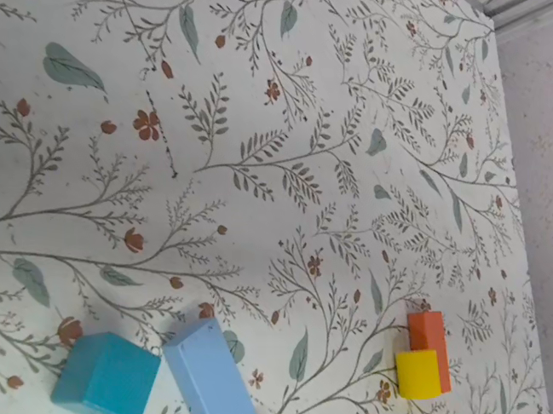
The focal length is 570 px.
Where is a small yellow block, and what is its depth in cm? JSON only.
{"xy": [417, 361], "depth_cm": 42.3}
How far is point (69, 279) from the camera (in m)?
0.265
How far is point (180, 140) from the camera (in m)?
0.325
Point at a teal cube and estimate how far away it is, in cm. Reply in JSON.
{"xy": [104, 386], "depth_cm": 23.7}
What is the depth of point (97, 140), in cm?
28.8
